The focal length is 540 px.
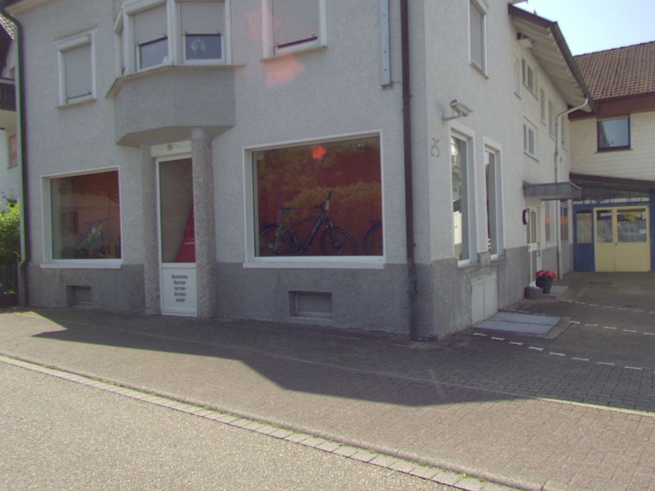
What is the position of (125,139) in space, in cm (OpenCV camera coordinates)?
(-361, -186, 986)

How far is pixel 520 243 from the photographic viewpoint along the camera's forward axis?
39.2 feet

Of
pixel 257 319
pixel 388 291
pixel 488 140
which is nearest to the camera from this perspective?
pixel 388 291

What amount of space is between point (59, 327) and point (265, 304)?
3.85m

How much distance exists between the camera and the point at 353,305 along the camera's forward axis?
7.91 m

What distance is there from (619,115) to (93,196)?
57.0 ft

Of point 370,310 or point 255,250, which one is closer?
point 370,310

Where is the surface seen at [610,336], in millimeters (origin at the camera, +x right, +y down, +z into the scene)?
(4495, 1395, 8405)

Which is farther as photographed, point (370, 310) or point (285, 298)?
point (285, 298)

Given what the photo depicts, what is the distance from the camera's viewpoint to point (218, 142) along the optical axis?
927cm

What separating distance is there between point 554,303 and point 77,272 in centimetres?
1046

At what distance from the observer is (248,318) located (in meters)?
9.02

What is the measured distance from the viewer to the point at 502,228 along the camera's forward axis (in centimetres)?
1079

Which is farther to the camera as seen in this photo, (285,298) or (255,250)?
(255,250)

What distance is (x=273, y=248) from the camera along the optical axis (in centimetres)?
946

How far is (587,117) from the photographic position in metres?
19.5

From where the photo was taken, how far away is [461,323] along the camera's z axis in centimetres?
805

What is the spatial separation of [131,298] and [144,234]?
1.22m

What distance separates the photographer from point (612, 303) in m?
12.7

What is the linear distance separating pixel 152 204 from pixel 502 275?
21.9 ft

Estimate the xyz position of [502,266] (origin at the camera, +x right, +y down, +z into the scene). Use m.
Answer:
(3.36, 0.39, 10.26)

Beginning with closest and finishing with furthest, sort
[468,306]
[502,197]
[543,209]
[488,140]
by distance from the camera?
[468,306] → [488,140] → [502,197] → [543,209]

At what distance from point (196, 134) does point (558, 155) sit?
41.4 ft
